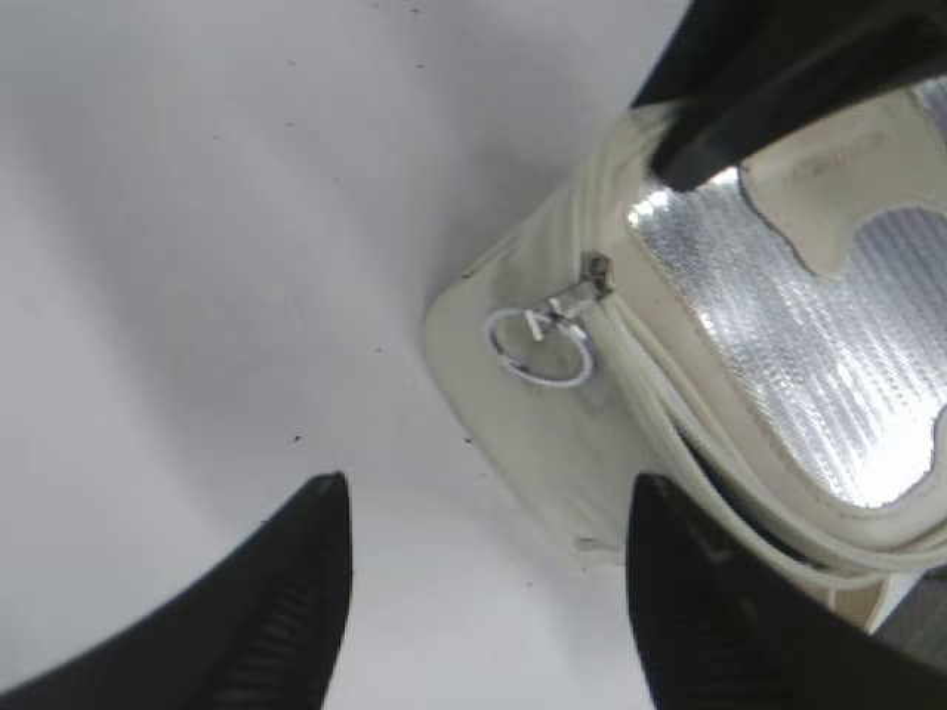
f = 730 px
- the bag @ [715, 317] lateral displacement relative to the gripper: 59 millimeters to the right
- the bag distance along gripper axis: 78 millimeters
